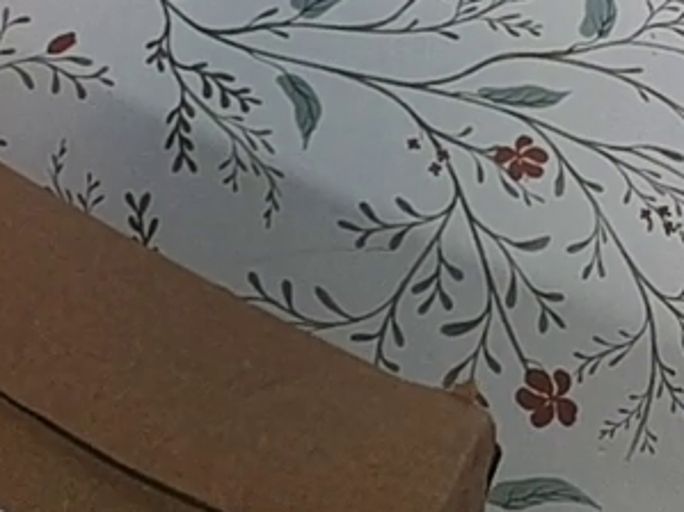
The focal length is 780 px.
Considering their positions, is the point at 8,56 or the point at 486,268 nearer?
the point at 486,268

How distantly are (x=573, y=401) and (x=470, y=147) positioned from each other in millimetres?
84

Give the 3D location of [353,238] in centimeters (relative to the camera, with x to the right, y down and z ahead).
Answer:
(0.3, -0.5, 23.3)

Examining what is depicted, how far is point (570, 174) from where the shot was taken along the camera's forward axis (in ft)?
0.765

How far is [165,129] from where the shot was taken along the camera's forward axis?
0.813ft

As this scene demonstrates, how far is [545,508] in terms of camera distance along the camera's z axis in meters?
0.209

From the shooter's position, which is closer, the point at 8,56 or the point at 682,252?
the point at 682,252

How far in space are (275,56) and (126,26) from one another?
0.056m

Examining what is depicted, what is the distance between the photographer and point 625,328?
22.0 cm

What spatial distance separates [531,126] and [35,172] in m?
0.163

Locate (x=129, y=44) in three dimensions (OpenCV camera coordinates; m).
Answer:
(-0.075, -0.072, 0.257)

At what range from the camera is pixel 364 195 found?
0.237m

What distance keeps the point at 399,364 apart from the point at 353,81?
3.61 inches

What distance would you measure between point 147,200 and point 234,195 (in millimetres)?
28

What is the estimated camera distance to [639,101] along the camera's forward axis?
0.238 m

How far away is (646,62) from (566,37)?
1.13 inches

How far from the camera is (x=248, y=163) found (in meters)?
0.242

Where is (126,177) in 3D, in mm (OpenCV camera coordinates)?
(-69, -24, 244)

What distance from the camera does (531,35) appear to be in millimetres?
247

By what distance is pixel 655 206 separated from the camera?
0.229m

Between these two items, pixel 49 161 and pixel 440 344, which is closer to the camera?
pixel 440 344
